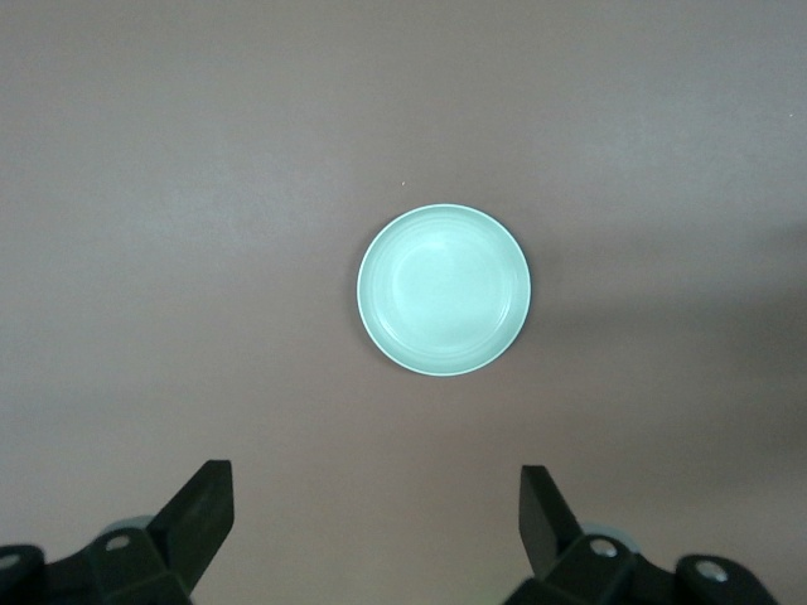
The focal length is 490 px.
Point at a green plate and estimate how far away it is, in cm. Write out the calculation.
Location: (444, 274)
Edges: (357, 289), (530, 289)
Span in pixels = 530 - 357 = 173 px
Actual span ~ 18.3 cm
Distance from the camera = focal length * actual span / span in pixels = 490 * 18.3 / 173 = 51.8 cm
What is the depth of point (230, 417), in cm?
56.5
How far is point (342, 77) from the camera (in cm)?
50.1
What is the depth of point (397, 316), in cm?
53.8
